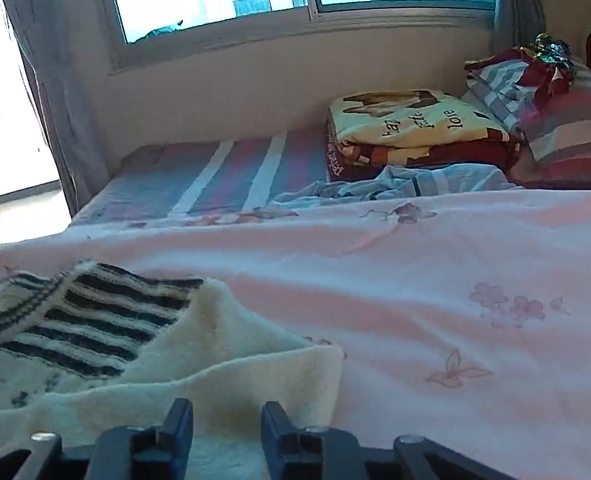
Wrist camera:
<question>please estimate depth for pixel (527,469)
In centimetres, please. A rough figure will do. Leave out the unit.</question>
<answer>13</answer>
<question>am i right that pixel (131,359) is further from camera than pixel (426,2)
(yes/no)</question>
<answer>No.</answer>
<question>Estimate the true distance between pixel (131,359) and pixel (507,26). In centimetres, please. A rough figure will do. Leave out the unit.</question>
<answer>176</answer>
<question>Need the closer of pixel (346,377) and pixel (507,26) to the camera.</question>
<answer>pixel (346,377)</answer>
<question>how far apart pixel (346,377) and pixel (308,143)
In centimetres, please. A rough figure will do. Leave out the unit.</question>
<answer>137</answer>
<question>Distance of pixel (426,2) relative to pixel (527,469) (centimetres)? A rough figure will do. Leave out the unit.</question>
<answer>180</answer>
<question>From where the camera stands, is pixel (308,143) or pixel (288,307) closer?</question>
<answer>pixel (288,307)</answer>
